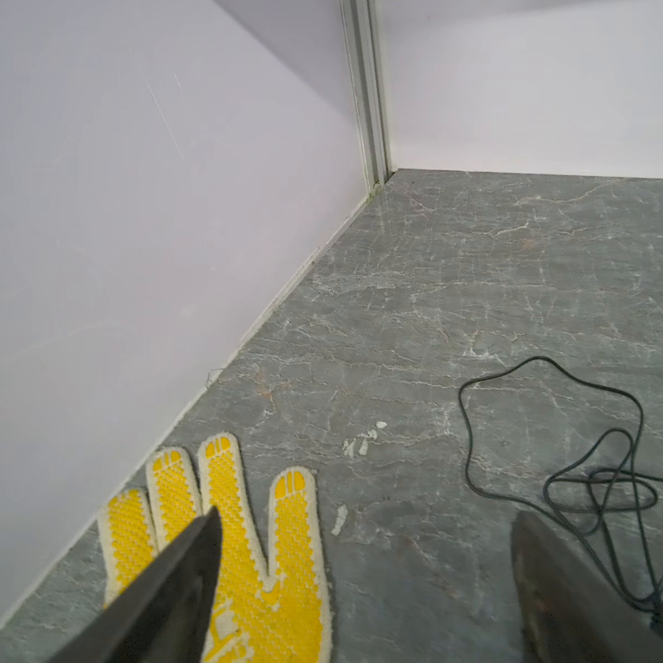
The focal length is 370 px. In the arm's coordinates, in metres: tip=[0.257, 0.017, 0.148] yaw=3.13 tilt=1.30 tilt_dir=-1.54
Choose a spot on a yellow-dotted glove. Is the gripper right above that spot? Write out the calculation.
Yellow-dotted glove: at (270, 620)
Where the gripper would land: (397, 654)
Gap right in the image ≈ -0.068 m
Gap up in the image ≈ 0.015 m
Image right, in the arm's axes = (cos(yaw), sin(yaw)) = (cos(3.13), sin(3.13)) = (-1.000, 0.012)
Image up, in the arm's axes = (-sin(yaw), cos(yaw)) = (-0.012, -1.000)
Move = gap right * image right + gap up * image up = -0.068 * (-1.000, 0.012) + 0.015 * (-0.012, -1.000) = (0.068, -0.016) m
Target = tip + move = (0.257, 0.017) + (0.068, -0.016) = (0.325, 0.001) m
Length of the move = sqrt(0.068^2 + (-0.016)^2) = 0.070 m
Lined up (within 0.02 m)? 0.070 >= 0.02, so no
